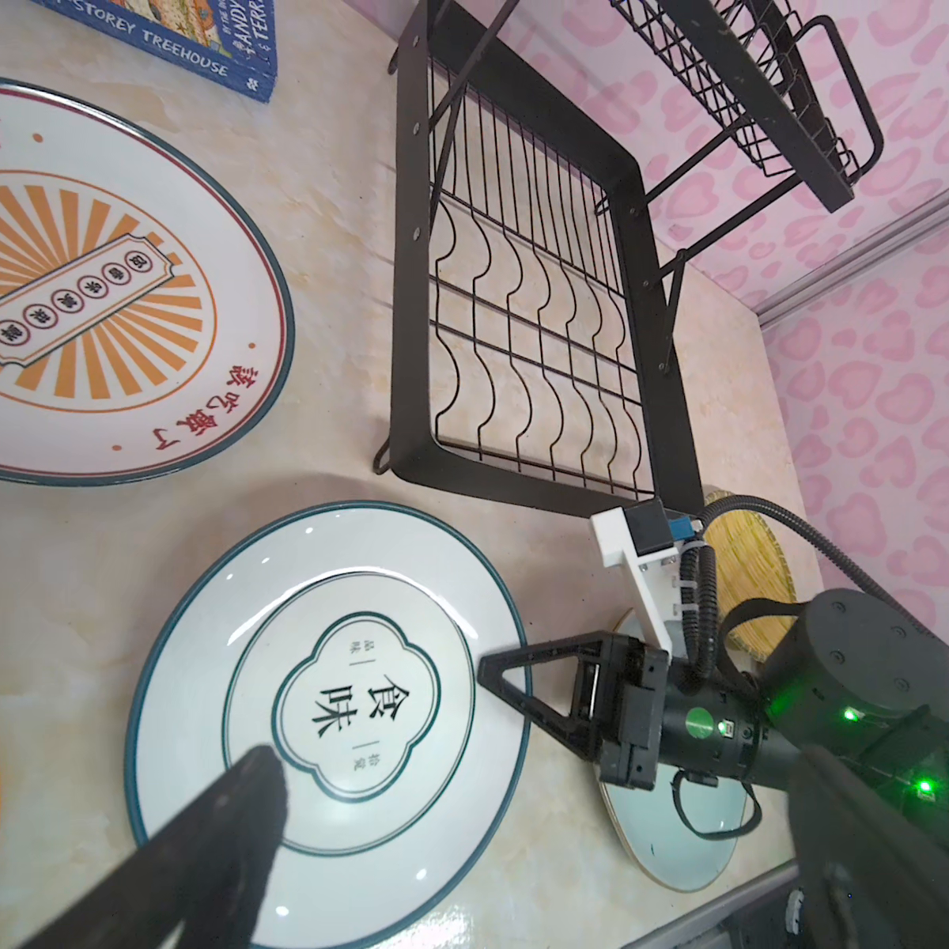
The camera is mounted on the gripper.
Would tapping the plate @ (327, 637) from the left move it closer to the middle of the image? Answer: yes
Pushing the plate @ (327, 637) from its left side in the image, would it travel toward the edge or the middle of the photo? Answer: the middle
